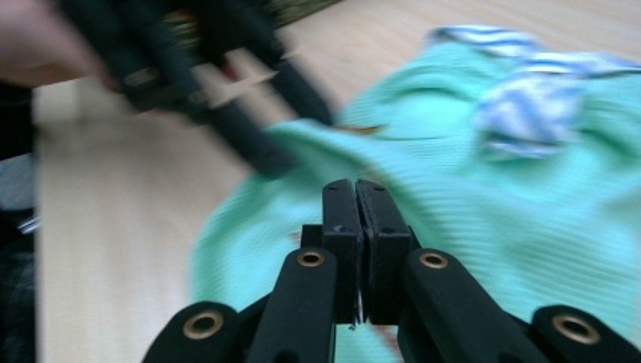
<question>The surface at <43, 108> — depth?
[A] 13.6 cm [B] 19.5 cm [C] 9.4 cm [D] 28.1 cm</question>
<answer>[D] 28.1 cm</answer>
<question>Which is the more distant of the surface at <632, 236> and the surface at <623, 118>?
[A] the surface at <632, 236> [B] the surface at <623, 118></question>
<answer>[B] the surface at <623, 118></answer>
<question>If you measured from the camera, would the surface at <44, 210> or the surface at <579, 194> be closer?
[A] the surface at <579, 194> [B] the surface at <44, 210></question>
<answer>[A] the surface at <579, 194></answer>
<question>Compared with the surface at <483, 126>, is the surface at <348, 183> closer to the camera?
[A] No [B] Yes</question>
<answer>[B] Yes</answer>
